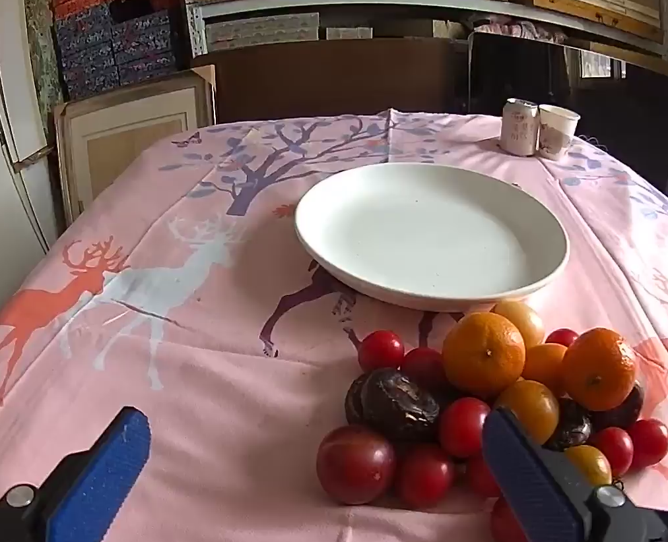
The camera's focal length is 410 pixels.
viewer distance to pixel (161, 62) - 128.8 centimeters.
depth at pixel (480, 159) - 59.2 centimeters.
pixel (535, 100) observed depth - 119.9 centimeters.
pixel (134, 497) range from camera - 17.9 centimeters.
